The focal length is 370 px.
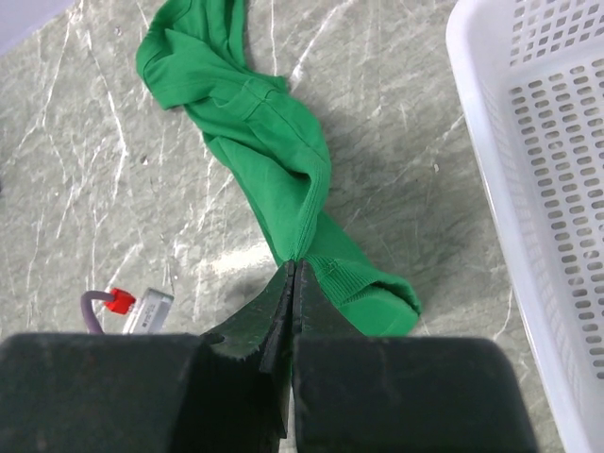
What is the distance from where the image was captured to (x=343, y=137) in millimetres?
389

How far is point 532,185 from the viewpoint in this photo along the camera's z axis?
31.7cm

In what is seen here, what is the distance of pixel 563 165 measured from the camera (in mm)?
310

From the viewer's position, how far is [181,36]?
0.44 m

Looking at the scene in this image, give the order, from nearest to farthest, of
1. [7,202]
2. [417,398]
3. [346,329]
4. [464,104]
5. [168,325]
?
[417,398] < [346,329] < [464,104] < [168,325] < [7,202]

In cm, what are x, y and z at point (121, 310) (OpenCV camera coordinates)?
(-17.1, 7.8, 33.5)

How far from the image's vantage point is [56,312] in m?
0.54

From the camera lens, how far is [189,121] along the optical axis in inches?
18.28

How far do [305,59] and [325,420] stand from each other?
428mm

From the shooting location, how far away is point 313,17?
408 millimetres

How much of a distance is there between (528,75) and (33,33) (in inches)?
27.92

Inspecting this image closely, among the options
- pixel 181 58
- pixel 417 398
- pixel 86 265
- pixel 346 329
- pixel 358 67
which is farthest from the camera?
pixel 86 265

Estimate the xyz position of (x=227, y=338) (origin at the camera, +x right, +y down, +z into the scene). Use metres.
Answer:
(-0.017, 0.023, 0.075)

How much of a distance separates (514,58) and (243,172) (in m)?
0.26

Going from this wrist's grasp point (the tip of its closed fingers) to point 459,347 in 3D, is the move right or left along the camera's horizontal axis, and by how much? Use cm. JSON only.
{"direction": "right", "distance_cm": 1.9}

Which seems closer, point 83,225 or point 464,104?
point 464,104

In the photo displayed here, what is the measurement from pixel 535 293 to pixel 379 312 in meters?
0.12

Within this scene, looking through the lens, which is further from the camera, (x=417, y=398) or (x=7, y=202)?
(x=7, y=202)

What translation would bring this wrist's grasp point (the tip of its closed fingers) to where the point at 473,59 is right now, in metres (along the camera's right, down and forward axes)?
(0.118, -0.131, 0.103)

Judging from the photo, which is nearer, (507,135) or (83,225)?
(507,135)

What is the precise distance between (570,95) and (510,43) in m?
0.07

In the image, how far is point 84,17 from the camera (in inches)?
21.46

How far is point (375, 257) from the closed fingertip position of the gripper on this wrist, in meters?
0.23

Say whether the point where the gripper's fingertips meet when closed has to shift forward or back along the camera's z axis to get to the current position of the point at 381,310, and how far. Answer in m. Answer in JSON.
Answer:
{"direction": "forward", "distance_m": 0.159}

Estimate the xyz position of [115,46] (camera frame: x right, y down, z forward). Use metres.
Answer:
(-0.274, -0.252, 0.519)

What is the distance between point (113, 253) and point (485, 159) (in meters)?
0.47

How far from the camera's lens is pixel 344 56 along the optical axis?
392 mm
